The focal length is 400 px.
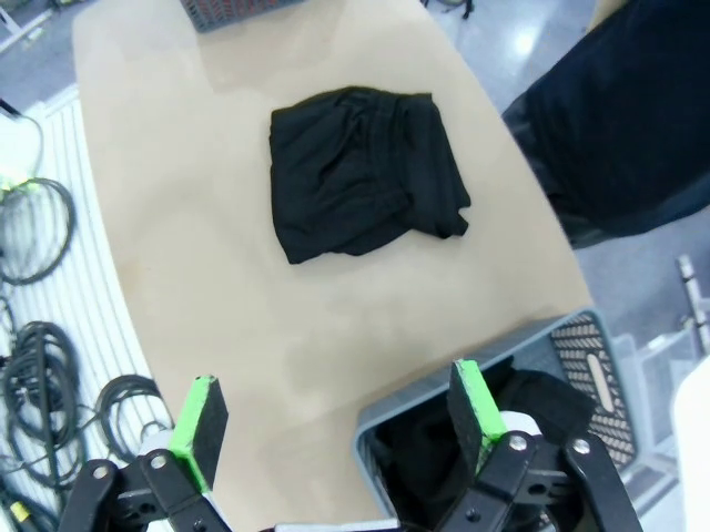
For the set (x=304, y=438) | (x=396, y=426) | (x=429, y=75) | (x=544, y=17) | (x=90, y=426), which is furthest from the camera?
(x=544, y=17)

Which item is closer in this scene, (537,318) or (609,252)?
(537,318)

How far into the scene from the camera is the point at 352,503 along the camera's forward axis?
1.541ft

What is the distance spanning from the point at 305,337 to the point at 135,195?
0.314 meters

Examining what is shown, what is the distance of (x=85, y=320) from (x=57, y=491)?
35.4 cm

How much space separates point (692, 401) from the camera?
1.673ft

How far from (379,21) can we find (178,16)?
0.351 meters

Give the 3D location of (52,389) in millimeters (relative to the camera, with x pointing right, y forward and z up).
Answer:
(-560, 579, -213)

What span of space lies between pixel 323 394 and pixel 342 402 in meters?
0.026

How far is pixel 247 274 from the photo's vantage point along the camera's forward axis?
1.647 ft

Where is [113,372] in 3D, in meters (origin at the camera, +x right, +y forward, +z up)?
(-0.426, 0.613, -0.173)

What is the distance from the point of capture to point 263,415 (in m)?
0.481

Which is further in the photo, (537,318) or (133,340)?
(133,340)

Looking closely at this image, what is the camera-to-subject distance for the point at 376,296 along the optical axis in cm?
50.6

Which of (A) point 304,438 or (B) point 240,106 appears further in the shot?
(B) point 240,106

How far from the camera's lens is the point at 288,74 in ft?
1.777

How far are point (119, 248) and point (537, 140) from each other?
28.35 inches

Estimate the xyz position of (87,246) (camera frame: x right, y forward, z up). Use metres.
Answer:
(-0.499, 0.639, 0.053)

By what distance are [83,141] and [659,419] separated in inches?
88.22

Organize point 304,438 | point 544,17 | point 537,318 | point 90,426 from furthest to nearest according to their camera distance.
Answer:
point 544,17, point 90,426, point 537,318, point 304,438

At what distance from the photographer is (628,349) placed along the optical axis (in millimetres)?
1284

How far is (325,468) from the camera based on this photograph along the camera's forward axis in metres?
0.475

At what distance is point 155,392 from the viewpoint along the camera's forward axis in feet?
1.973
